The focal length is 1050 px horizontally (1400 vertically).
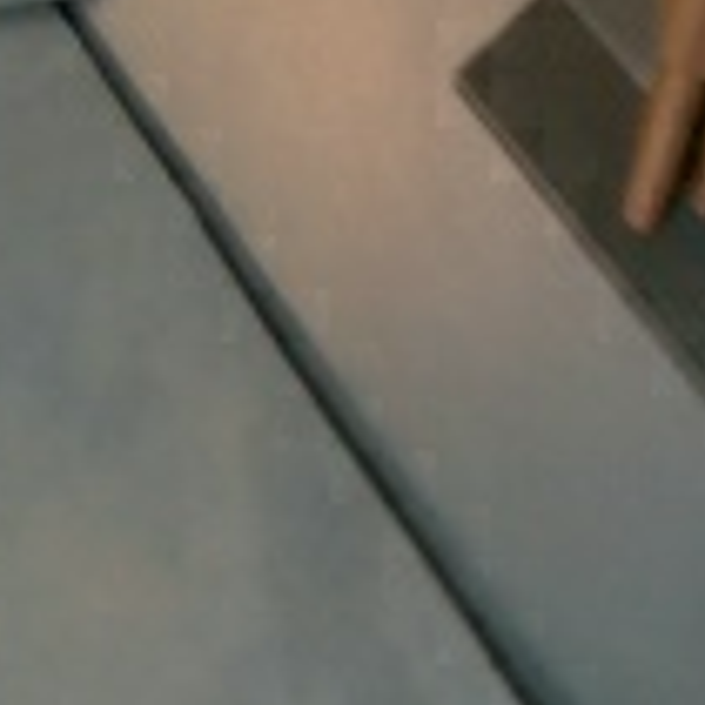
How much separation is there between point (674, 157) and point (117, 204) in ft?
0.792

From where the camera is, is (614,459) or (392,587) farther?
(392,587)

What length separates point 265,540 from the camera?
0.384 m

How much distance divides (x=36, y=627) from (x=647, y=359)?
21.8 centimetres

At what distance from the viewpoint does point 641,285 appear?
0.917ft

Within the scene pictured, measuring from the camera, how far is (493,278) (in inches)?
13.79

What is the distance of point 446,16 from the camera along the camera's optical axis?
34.5 centimetres

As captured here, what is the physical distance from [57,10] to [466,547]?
0.244m

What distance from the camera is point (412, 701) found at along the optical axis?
14.29 inches

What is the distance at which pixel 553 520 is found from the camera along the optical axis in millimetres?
351

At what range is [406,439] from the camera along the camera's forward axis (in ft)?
1.261

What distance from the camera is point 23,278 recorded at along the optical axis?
42.3 cm

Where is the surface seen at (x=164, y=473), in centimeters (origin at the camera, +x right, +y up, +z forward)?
(-6.5, -3.1, 39.5)

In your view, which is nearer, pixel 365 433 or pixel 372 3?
pixel 372 3

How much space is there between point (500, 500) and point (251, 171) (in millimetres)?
135

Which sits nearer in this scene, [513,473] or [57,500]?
[513,473]

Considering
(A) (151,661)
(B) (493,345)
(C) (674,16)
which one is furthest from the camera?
(A) (151,661)

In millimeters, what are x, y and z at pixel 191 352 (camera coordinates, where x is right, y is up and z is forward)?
(-58, 1, 407)

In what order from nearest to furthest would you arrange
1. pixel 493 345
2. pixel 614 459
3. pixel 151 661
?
pixel 614 459
pixel 493 345
pixel 151 661

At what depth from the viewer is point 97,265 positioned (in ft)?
1.380

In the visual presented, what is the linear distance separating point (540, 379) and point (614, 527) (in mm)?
43

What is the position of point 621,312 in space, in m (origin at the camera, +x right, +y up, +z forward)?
(0.084, 0.009, 0.323)

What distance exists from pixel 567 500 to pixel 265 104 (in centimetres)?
15.8
